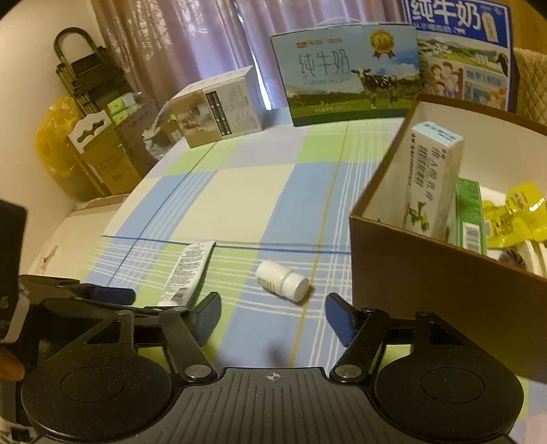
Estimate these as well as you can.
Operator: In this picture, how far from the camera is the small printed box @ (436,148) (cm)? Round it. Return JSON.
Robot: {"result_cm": 15}
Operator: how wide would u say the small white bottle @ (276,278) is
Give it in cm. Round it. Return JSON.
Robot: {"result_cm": 3}
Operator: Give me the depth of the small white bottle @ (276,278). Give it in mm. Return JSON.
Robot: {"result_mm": 236}
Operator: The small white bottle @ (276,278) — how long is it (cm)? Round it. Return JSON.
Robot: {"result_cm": 5}
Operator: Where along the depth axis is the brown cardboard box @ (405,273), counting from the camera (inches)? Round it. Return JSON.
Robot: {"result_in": 5}
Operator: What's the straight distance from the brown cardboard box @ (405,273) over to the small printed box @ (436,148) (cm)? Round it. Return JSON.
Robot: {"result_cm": 10}
